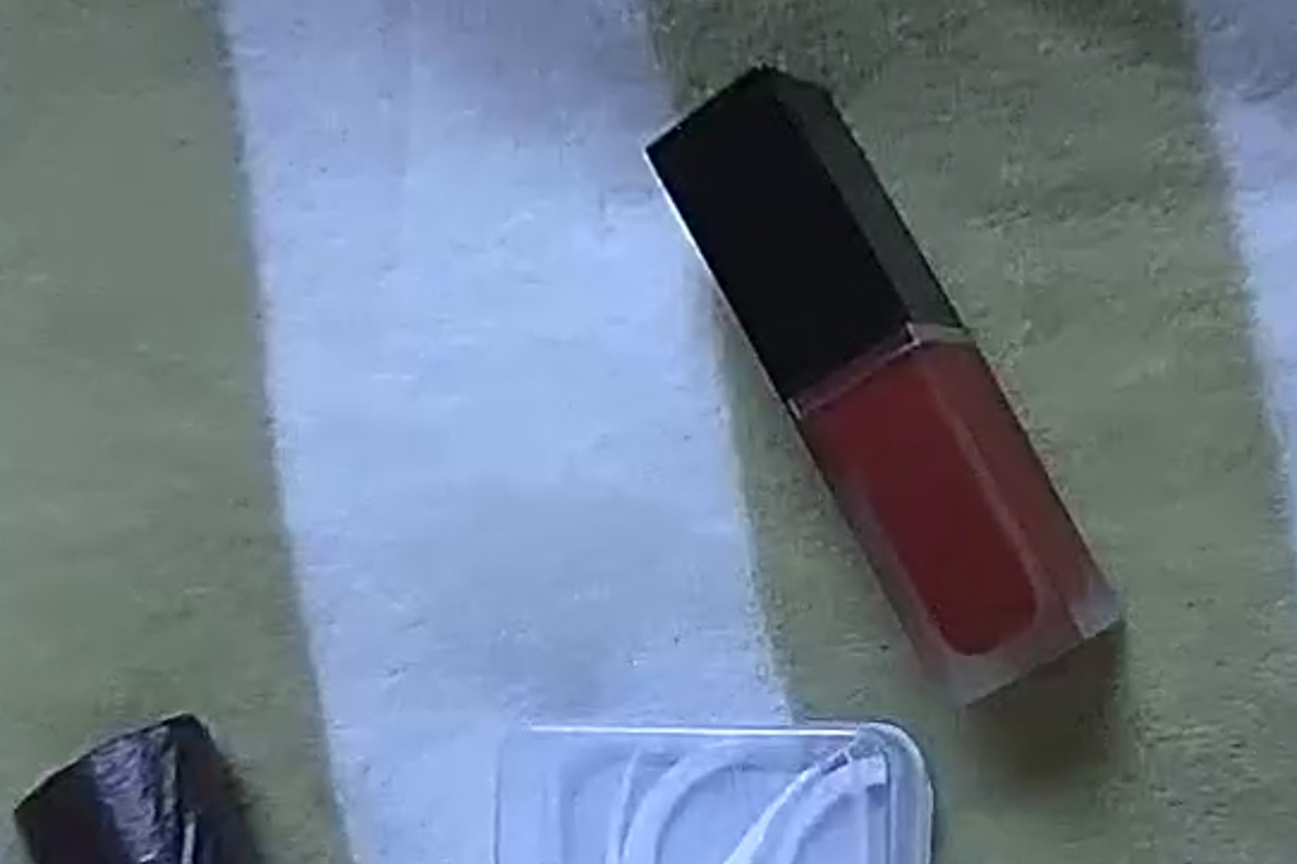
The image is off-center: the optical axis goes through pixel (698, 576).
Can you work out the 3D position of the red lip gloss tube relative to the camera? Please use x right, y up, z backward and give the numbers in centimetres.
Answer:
(1.8, 3.2, -17.5)
